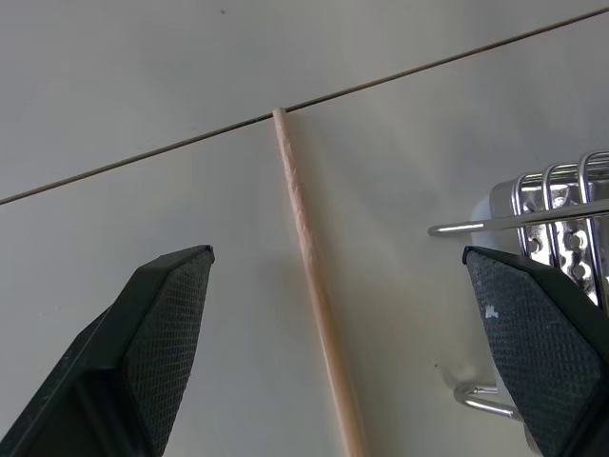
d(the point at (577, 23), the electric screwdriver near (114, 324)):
electric screwdriver not found
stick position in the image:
(297, 200)
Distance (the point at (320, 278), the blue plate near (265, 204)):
not visible
